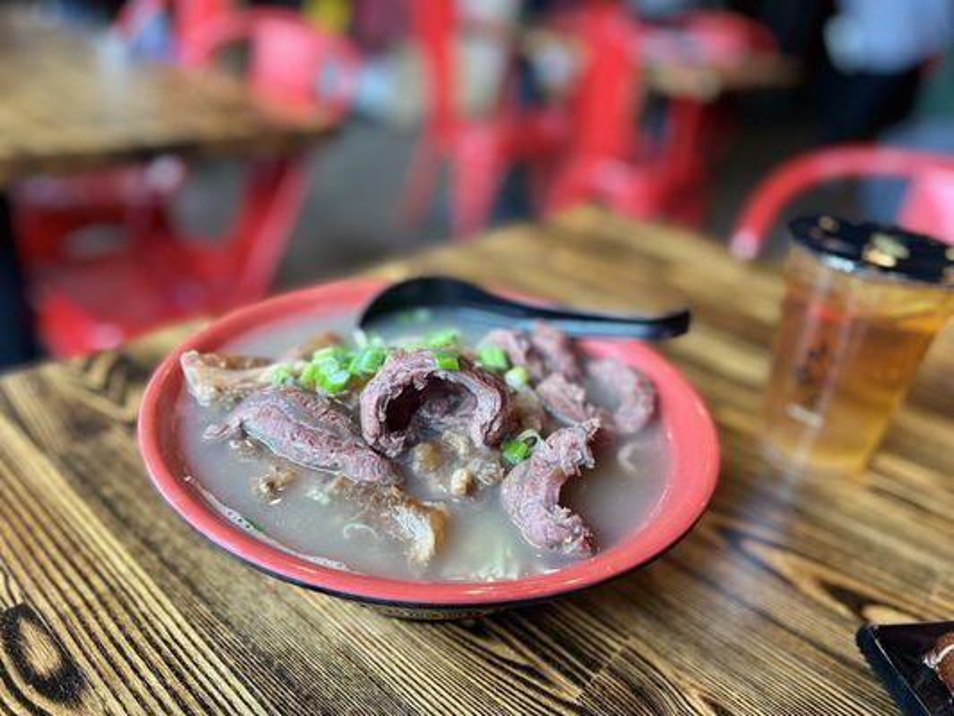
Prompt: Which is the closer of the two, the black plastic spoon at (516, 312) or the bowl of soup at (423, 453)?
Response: The bowl of soup

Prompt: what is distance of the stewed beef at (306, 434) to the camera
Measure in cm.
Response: 44.3 centimetres

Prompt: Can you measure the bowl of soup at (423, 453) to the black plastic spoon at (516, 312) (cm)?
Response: 12.0 centimetres

